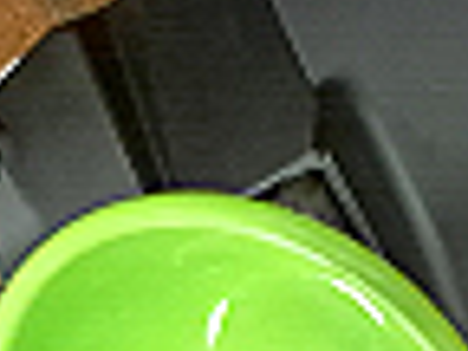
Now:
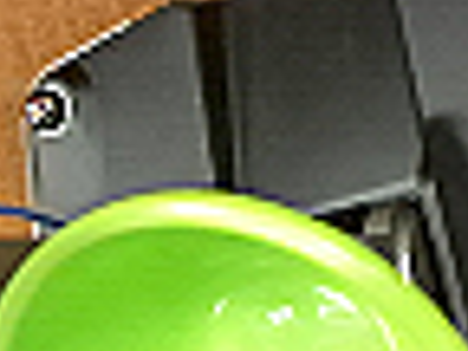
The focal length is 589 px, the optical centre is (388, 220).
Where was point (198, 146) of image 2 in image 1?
[118, 160]
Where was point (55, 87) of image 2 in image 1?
out of view
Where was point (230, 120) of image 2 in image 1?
[142, 126]
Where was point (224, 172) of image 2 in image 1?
[149, 178]
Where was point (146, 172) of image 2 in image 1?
[78, 196]
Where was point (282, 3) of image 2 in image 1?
out of view
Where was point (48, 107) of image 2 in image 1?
out of view
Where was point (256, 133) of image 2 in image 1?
[170, 132]
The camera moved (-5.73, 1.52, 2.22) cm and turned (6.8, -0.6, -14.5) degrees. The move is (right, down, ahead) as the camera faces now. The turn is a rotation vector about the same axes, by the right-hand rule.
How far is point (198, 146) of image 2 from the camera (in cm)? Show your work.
In image 1: (118, 160)
Lens distortion: small
Corrected for the turn = (118, 160) rotated by (-6.8, 0.6, 14.5) degrees = (143, 166)
Shift in x = 143 - 198 = -55 px
Pixels from centre = 143 - 388 = -245 px
Depth = (focal length · move right - pixels from centre · move ahead) / shift = (589 · (-5.73) - (-245) · 2.22) / (-55) = (-3374.97 - (-543.9)) / (-55) = -2831.07 / (-55) = 51.5 cm
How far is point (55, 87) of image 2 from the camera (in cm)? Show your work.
In image 1: out of view, so can't triangulate
Depth by eye ≈ 56.4 cm
